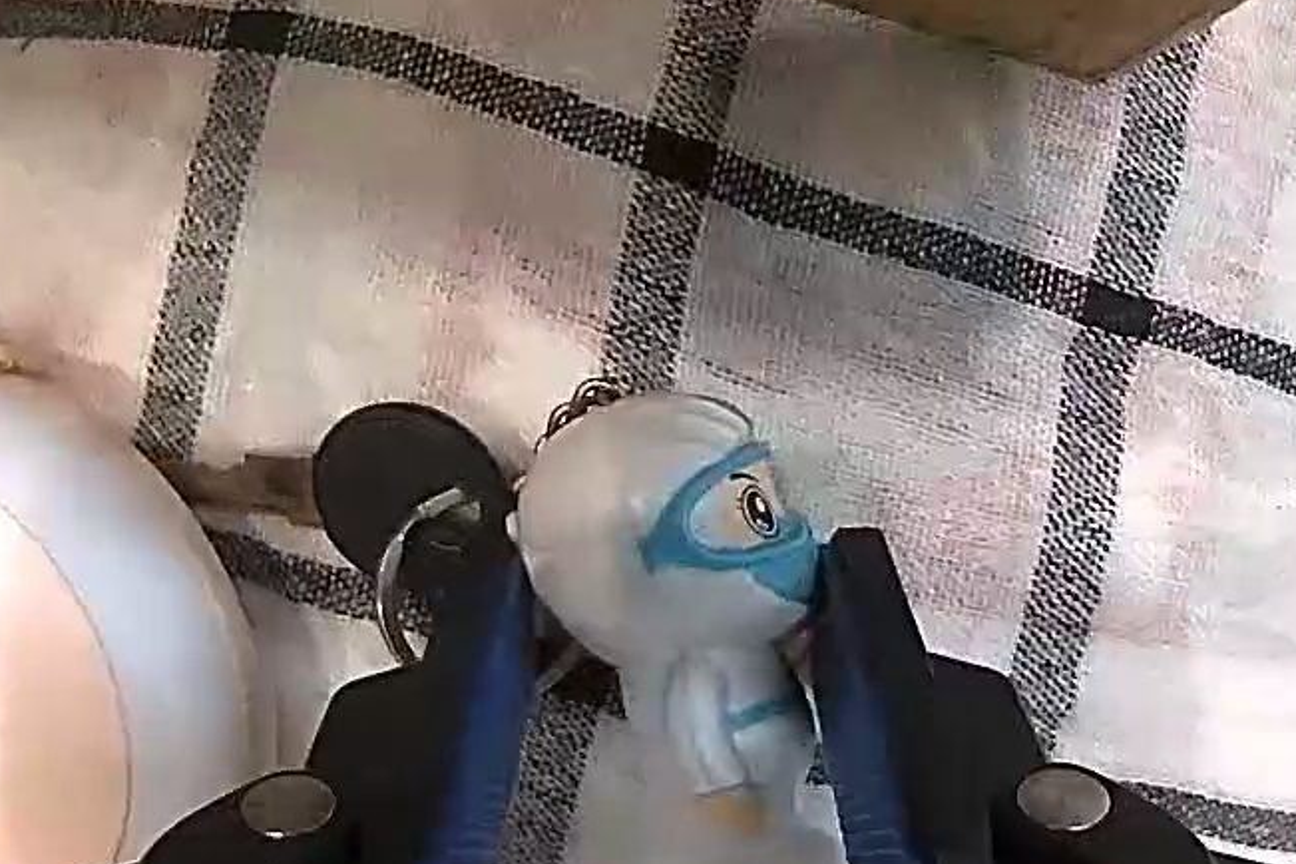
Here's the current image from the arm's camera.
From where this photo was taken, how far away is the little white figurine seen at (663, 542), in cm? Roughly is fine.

10 centimeters.

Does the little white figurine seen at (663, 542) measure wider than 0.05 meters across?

No.

